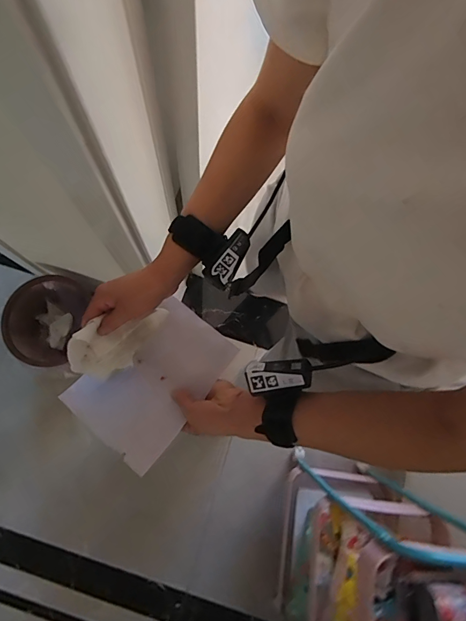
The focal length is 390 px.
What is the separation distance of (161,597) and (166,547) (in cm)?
17.8

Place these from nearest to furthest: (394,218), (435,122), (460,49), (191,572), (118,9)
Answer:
(460,49), (435,122), (394,218), (118,9), (191,572)

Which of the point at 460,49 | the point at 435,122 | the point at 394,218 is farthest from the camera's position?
the point at 394,218

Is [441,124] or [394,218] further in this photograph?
[394,218]

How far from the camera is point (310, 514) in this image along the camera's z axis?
3.742ft

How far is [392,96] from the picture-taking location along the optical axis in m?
0.209

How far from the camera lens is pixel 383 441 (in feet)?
1.204

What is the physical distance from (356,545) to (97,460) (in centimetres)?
72.1

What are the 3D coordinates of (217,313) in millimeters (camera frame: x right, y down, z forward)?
(-55, 10, 1349)

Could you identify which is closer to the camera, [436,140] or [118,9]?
[436,140]

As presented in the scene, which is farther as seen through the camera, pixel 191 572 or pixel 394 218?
pixel 191 572

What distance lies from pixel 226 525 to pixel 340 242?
115.1cm

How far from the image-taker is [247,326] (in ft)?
4.439

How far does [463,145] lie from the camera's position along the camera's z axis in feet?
0.627

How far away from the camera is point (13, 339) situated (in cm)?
101.9

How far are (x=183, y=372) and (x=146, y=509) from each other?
0.816 metres

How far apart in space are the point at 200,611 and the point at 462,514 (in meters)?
0.803

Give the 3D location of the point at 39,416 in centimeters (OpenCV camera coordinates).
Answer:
(-61.2, 33.5, 122.3)

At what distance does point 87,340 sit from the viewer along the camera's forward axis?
44.7 cm

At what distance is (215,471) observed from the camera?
1229 mm

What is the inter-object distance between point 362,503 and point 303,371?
0.678 m

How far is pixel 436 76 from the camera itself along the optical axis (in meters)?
0.188

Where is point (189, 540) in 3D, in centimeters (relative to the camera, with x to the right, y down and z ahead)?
(-13.0, 67.5, 118.1)
